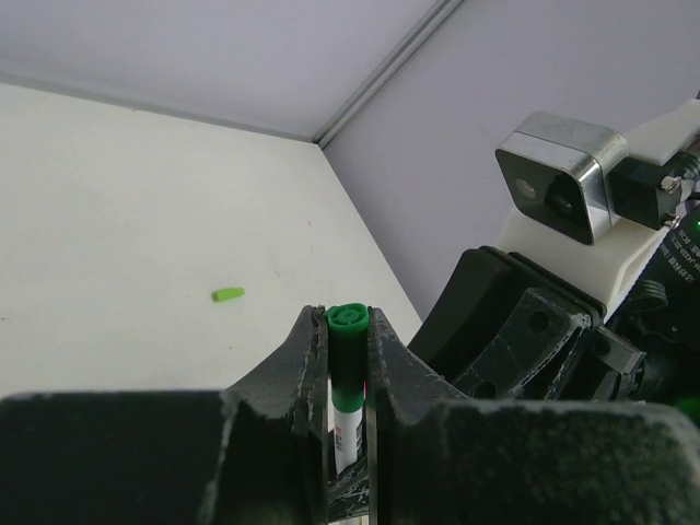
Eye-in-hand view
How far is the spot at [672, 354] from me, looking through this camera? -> 8.3 inches
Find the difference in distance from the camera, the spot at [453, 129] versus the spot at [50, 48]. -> 11.1 inches
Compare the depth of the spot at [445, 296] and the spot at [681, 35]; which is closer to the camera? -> The spot at [445, 296]
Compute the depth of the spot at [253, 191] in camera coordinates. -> 26.8 inches
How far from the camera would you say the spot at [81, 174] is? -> 19.1 inches
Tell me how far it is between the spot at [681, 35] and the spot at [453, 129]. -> 13.5 inches
